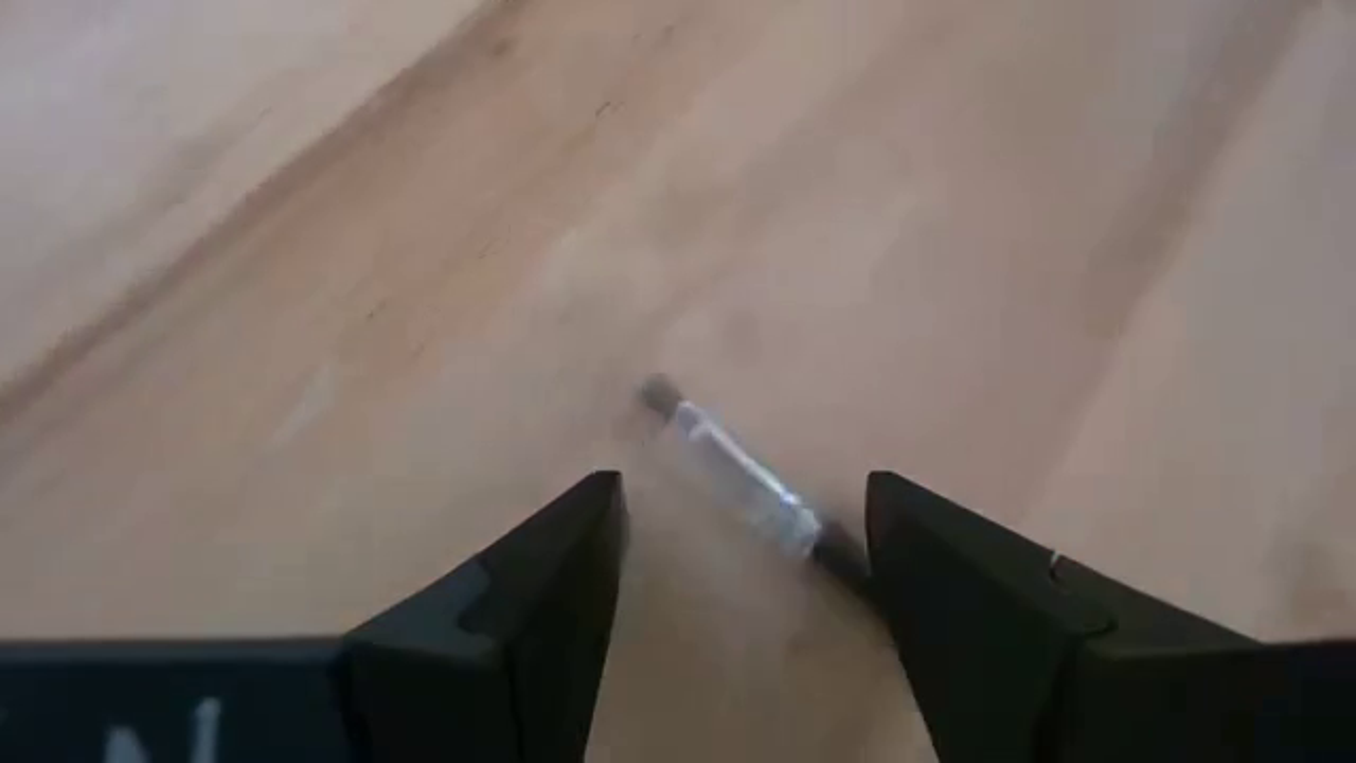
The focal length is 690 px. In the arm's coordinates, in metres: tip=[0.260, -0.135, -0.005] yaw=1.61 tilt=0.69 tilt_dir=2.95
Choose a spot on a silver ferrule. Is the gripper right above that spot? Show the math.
Silver ferrule: at (732, 467)
Going straight down, the gripper lands at: (736, 512)
Gap right in the image ≈ 0.000 m
Gap up in the image ≈ 0.008 m
Image right, in the arm's axes = (cos(yaw), sin(yaw)) = (cos(1.61), sin(1.61)) = (-0.039, 0.999)
Image up, in the arm's axes = (-sin(yaw), cos(yaw)) = (-0.999, -0.039)
Move = gap right × image right + gap up × image up = 0.000 × (-0.039, 0.999) + 0.008 × (-0.999, -0.039) = (-0.008, 0.000) m
Goal = tip + move = (0.260, -0.135) + (-0.008, 0.000) = (0.252, -0.135) m
Distance to move = √((-0.008)² + 0.000²) = 0.008 m
Lined up (within 0.02 m)? 0.008 < 0.02, so yes
